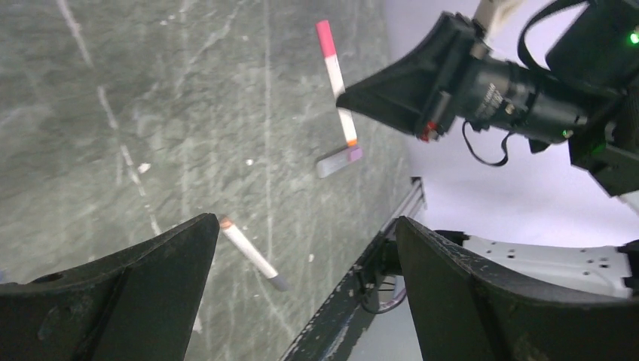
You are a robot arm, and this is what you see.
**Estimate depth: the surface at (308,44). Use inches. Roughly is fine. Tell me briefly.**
Looks like 17 inches.

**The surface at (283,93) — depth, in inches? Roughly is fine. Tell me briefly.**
Around 15 inches.

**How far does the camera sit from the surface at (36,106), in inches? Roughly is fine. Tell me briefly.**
Roughly 8 inches.

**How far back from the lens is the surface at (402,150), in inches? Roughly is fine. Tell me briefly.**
The depth is 29 inches.

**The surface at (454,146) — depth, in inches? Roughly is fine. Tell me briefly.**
The surface at (454,146) sits about 30 inches away.

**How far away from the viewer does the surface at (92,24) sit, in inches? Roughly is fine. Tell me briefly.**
Maybe 9 inches.

